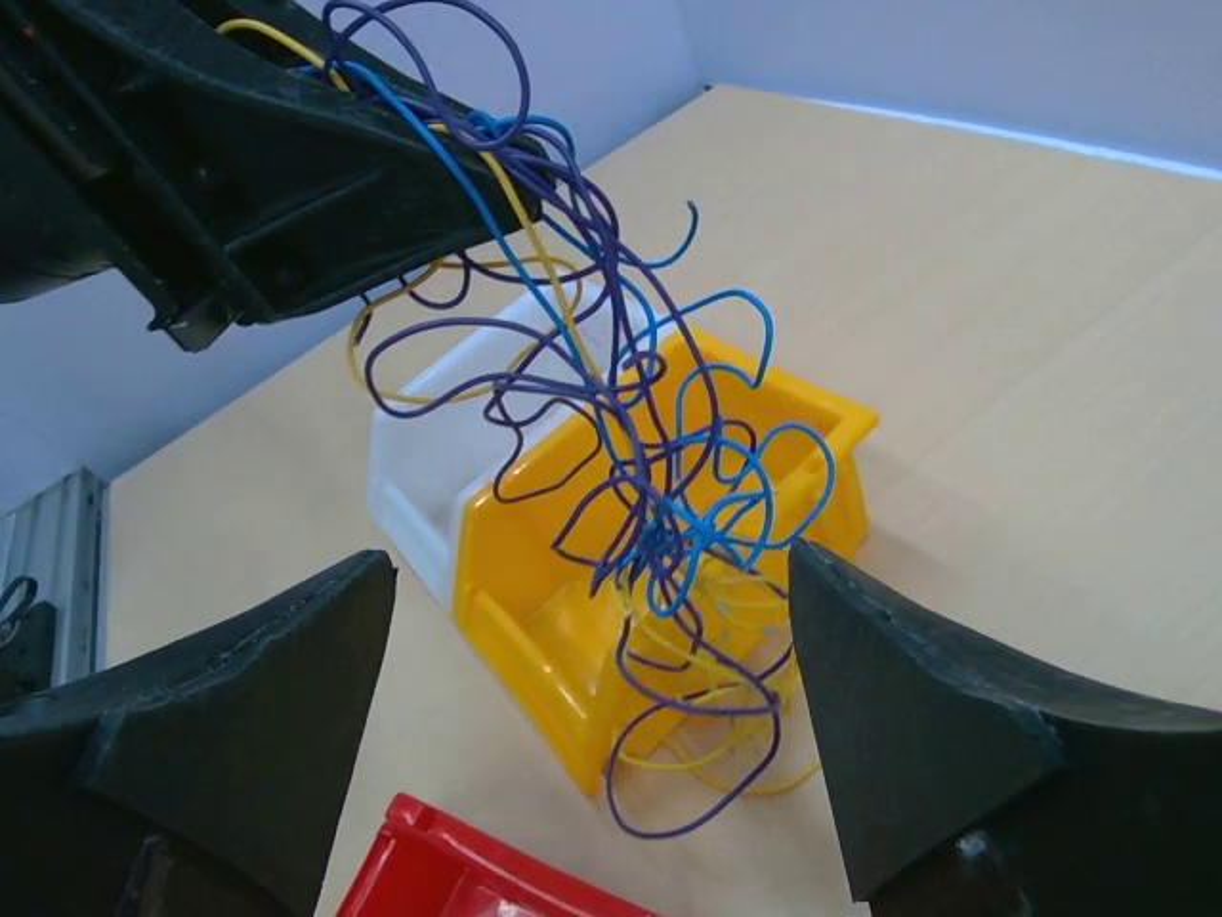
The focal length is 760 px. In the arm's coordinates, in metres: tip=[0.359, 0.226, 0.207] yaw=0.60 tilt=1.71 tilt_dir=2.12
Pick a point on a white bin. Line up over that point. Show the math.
White bin: pixel (411, 480)
Spot straight below the gripper: (771, 885)
Error right in the picture ≈ -0.181 m
Error up in the picture ≈ 0.244 m
Picture right, in the arm's axes = (cos(yaw), sin(yaw)) = (cos(0.60), sin(0.60)) = (0.825, 0.565)
Picture up, in the arm's axes = (-sin(yaw), cos(yaw)) = (-0.565, 0.825)
Move = error right × picture right + error up × picture up = -0.181 × (0.825, 0.565) + 0.244 × (-0.565, 0.825) = (-0.287, 0.099) m
Target = tip + move = (0.359, 0.226) + (-0.287, 0.099) = (0.072, 0.325) m
Distance to move = √((-0.287)² + 0.099²) = 0.304 m
Already lined up (within 0.02 m)? 0.304 ≥ 0.02, so no
